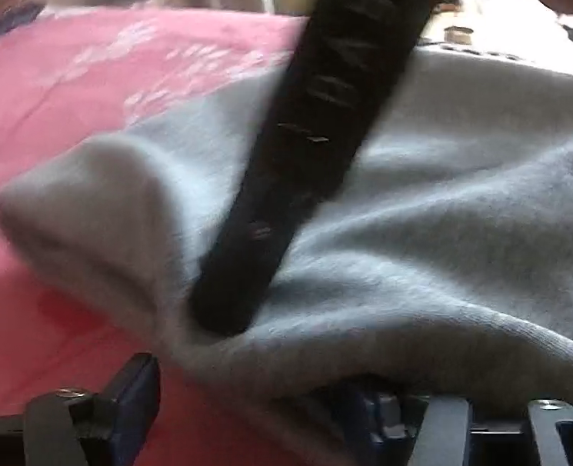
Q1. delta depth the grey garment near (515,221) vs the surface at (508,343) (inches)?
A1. approx. 2.9 inches

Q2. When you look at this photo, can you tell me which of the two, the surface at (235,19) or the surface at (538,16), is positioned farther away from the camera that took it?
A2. the surface at (538,16)

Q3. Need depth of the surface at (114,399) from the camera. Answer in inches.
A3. approx. 4.1 inches

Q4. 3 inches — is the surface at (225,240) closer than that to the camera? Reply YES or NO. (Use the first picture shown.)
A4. NO

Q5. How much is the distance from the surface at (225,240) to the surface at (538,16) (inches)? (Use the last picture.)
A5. approx. 102.9 inches

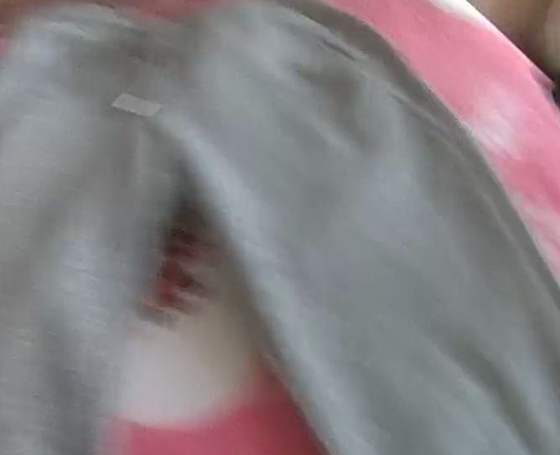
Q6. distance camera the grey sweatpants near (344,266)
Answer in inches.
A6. approx. 15.8 inches

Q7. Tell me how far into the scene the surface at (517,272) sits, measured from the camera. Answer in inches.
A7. approx. 16.1 inches

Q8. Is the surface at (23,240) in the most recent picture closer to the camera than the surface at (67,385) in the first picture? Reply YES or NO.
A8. NO

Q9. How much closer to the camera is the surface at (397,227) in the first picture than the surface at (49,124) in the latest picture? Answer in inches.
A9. 11.1 inches

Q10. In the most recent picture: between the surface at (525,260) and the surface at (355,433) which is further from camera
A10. the surface at (525,260)

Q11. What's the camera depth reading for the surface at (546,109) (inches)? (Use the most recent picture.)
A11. approx. 22.4 inches

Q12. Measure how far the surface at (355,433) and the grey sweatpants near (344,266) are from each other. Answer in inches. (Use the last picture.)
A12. approx. 4.6 inches

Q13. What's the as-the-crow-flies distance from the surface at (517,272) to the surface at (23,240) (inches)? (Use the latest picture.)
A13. approx. 13.0 inches

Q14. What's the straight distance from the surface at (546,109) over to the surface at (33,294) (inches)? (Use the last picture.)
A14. approx. 18.9 inches

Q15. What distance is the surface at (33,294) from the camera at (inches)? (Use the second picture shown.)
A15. approx. 13.8 inches

